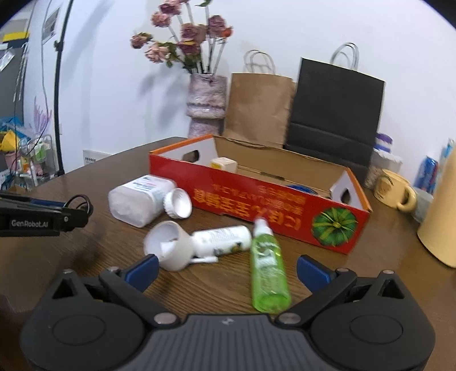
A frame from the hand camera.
[request] Dragging a cursor across the photo from the left edge to the right edge, which would it pass first, the yellow Butterbear mug at (393, 188) or the white ridged cap at (176, 201)?
[reply] The white ridged cap.
[request] In a horizontally flipped copy of this photo, which side would the green spray bottle at (271, 296) be on compared with the white ridged cap at (176, 201), left or right?
[reply] Left.
[request] If the green spray bottle at (271, 296) is going to bump into the yellow Butterbear mug at (393, 188) by moving sideways, it has to move which way in the picture, left or right?
[reply] Right.
[request] With two side-by-side cameras at this spot, which would have the bigger pixel offset between views: the white ridged cap at (176, 201) or the green spray bottle at (271, 296)?
[reply] The green spray bottle.
